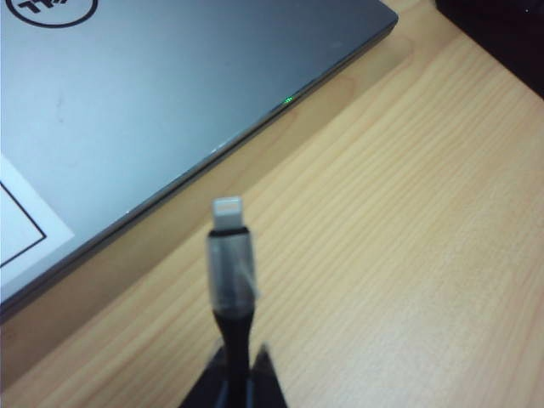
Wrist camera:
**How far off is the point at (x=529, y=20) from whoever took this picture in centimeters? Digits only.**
27

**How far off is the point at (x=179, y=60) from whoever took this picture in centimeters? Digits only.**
19

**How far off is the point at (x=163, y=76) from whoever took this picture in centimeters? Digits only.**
18

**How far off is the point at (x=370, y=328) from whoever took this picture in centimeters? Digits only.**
17

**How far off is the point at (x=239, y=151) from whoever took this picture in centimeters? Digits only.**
20

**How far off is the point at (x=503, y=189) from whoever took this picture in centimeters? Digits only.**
23

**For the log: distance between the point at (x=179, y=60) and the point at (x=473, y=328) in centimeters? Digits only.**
19

